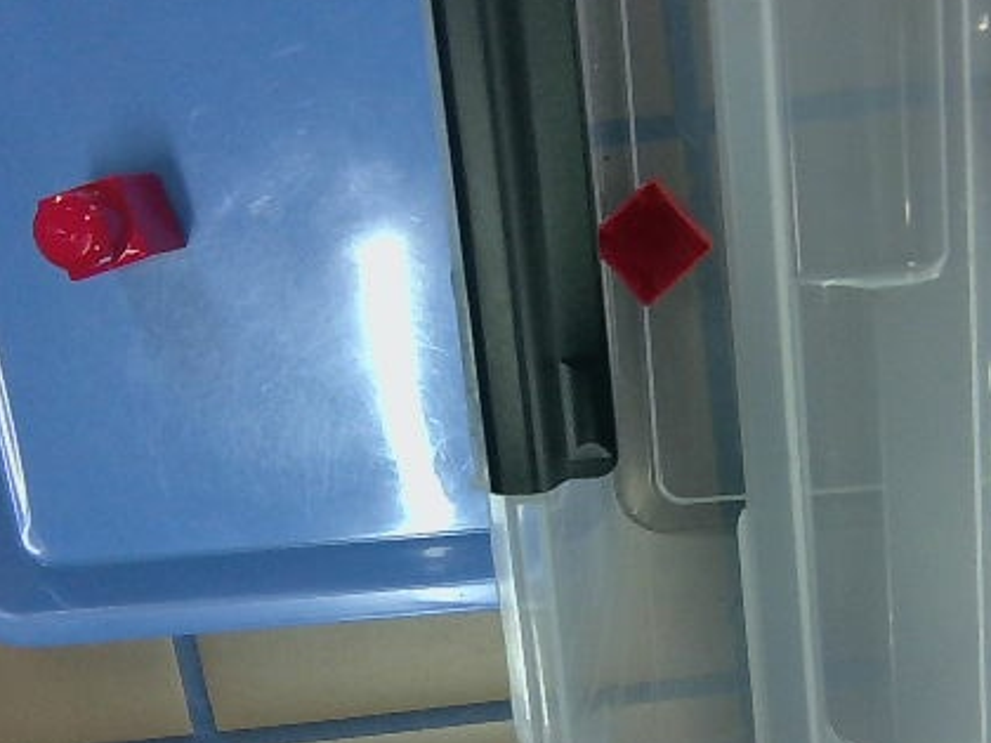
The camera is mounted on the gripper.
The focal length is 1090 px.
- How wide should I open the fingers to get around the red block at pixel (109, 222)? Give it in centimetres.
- About 3.1 cm
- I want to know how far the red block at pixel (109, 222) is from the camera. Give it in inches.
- About 15.1 in
